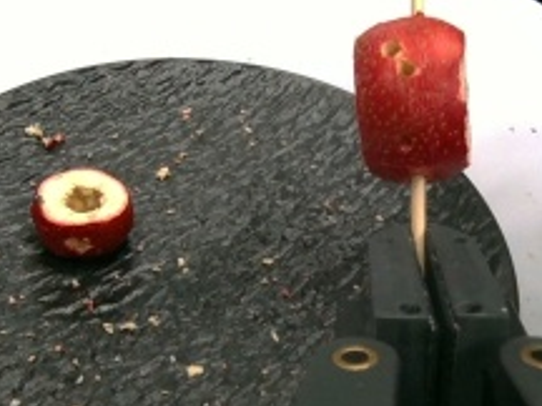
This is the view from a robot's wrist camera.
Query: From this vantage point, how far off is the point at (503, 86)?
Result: 341 millimeters
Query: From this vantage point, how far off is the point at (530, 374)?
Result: 61 millimeters
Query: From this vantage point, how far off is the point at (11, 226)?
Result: 192 millimeters
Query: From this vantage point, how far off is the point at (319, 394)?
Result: 63 millimeters
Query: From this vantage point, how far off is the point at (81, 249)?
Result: 183 millimeters
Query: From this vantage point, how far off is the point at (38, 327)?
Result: 167 millimeters
